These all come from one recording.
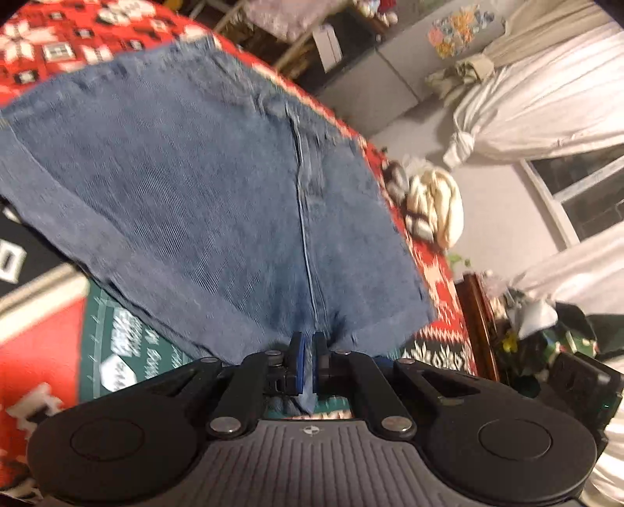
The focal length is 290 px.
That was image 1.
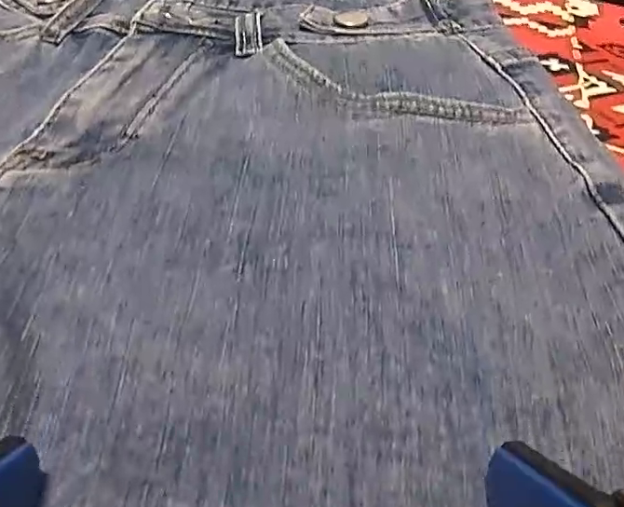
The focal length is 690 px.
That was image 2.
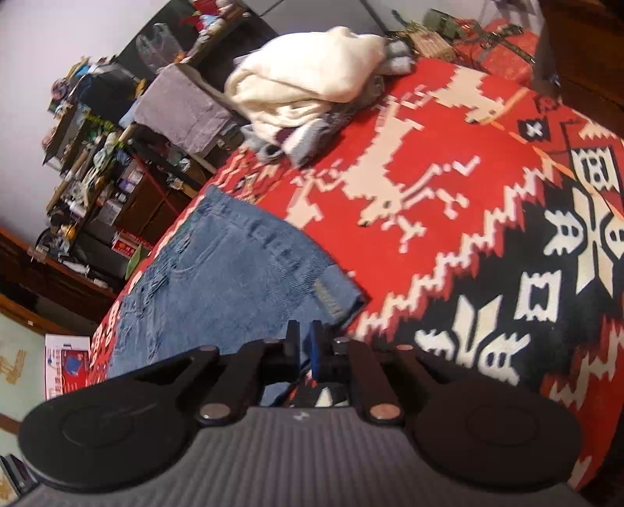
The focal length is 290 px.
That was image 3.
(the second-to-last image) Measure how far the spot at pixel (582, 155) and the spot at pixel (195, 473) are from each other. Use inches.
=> 7.7 in
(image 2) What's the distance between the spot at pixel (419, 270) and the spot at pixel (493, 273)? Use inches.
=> 0.9 in
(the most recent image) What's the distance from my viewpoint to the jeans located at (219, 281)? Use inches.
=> 10.1 in
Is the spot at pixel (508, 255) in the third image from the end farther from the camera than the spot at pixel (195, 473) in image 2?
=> Yes
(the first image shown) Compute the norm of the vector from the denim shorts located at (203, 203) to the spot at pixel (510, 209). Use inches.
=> 58.1 in
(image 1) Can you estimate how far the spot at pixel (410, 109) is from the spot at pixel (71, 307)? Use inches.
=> 83.2 in
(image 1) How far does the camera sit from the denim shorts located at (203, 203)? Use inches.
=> 7.6 in
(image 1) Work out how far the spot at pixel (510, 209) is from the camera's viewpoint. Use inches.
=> 46.6 in
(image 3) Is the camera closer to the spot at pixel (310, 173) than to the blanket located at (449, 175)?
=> No
